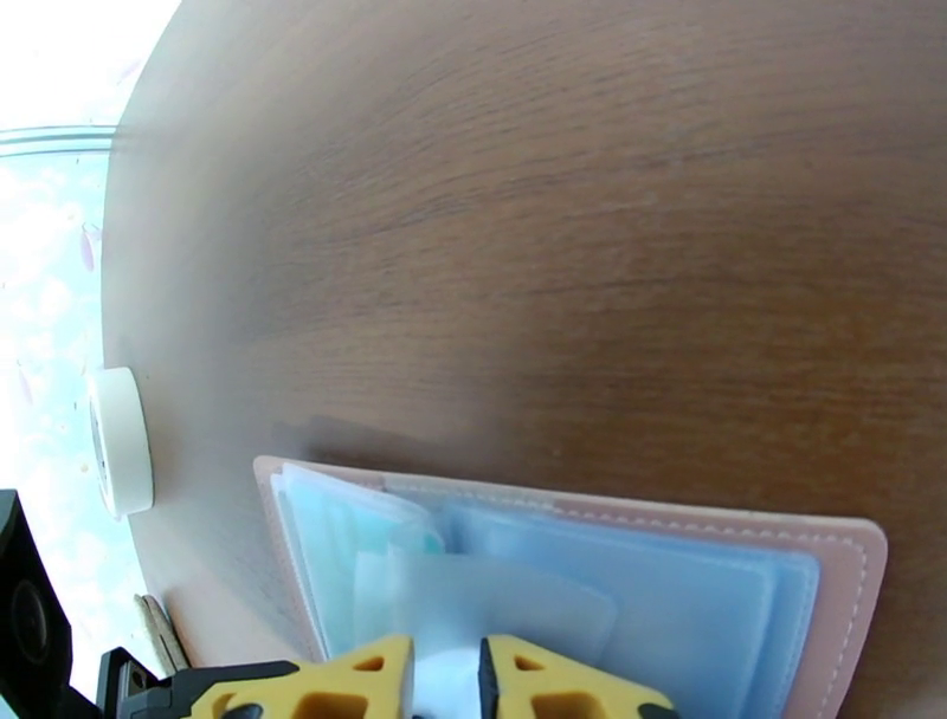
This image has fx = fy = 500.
If only the left half of the picture were blacked out, would the tape roll be mostly blacked out too? Yes.
For the quickest grab of the card holder located at 850,550, should the gripper parked at the left or right edge of the picture be used? Right.
To push the tape roll off the nearer of the photo's left and right edges, which side of it do I poke, left or right? Right.
